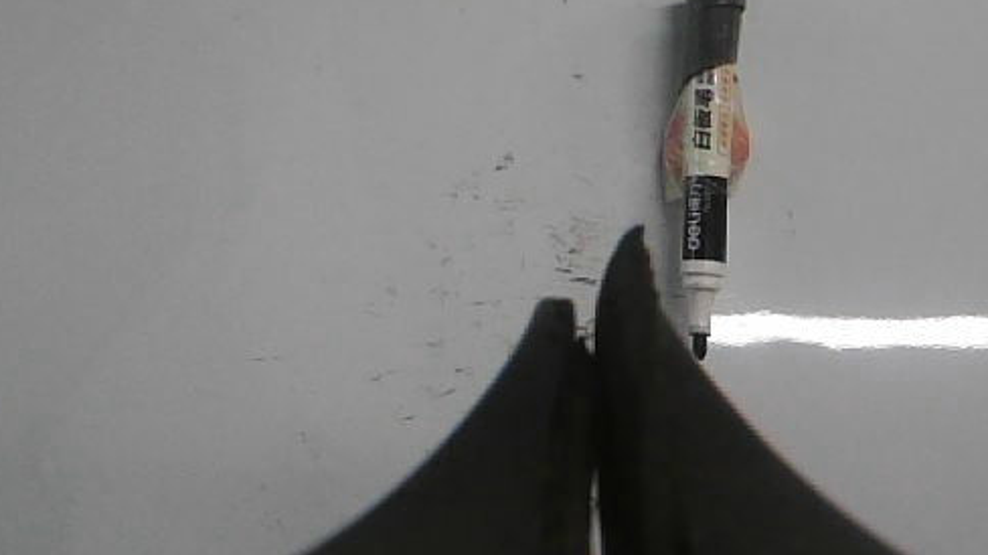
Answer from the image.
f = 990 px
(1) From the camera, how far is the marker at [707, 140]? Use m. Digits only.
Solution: 0.326
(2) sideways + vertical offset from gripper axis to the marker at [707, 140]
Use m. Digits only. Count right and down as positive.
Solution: (0.038, 0.041)
